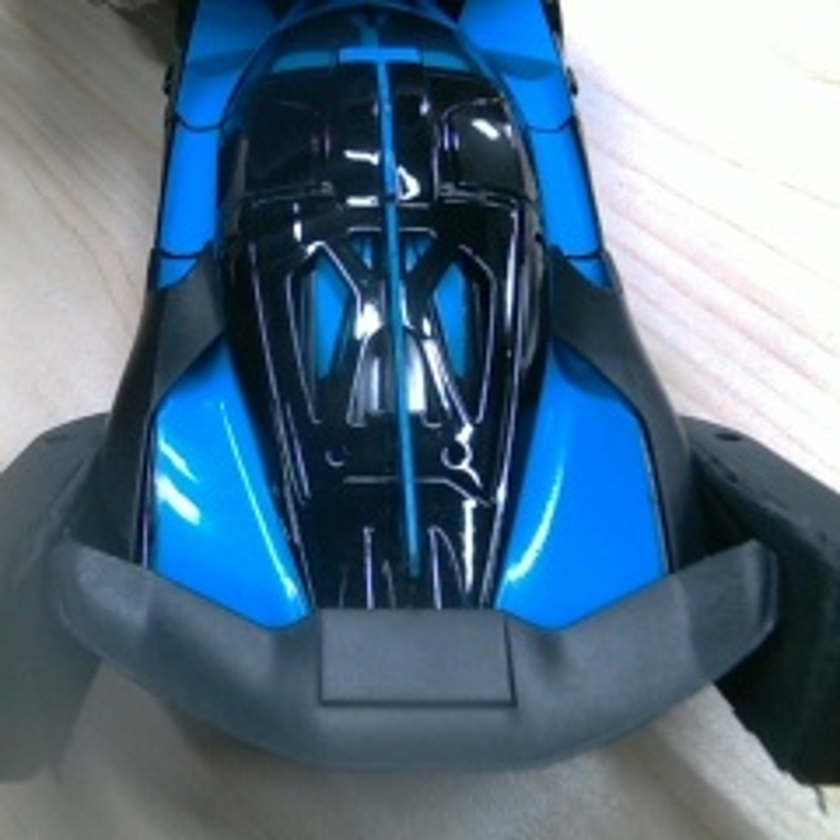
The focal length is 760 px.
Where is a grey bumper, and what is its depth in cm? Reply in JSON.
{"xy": [414, 659], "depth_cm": 5.9}
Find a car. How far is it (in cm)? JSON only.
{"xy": [386, 351], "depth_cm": 7.3}
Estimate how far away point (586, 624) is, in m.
0.06
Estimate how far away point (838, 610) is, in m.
0.06
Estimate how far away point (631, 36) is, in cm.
16.3
